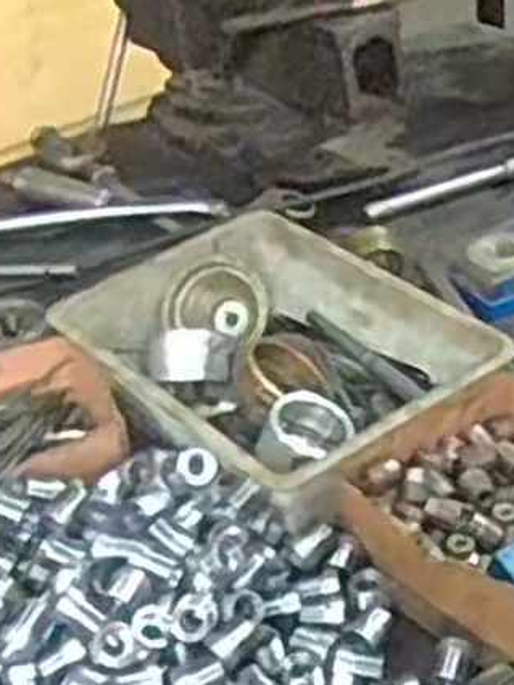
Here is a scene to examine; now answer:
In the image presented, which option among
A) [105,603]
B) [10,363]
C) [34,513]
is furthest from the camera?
[10,363]

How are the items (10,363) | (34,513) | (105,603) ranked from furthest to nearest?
(10,363), (34,513), (105,603)

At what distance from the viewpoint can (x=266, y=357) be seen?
732 mm

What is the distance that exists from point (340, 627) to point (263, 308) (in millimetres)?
264

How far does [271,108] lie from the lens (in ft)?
3.57

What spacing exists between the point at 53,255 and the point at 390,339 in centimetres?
31.9

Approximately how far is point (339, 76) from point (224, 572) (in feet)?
1.77

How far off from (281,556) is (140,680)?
10.8 cm

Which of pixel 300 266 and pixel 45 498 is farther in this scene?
pixel 300 266

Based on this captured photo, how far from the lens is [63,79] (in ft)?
7.69

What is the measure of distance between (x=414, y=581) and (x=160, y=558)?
0.13m

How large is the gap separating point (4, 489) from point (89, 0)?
182.5 cm

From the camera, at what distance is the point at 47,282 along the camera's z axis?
923 millimetres

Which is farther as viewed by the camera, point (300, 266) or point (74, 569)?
point (300, 266)

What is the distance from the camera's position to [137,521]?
625 millimetres

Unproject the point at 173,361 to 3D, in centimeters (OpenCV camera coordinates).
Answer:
(-5.0, 1.2, 72.8)

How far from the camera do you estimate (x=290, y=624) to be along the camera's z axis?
585mm

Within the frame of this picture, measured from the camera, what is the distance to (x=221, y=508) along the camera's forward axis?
626 mm

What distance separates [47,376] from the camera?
0.78 meters

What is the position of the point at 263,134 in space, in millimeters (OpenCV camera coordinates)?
(6, -182, 1086)

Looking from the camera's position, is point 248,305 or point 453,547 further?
point 248,305

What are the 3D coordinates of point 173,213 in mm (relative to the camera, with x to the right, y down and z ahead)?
(-66, -102, 978)

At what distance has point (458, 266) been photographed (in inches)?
33.02
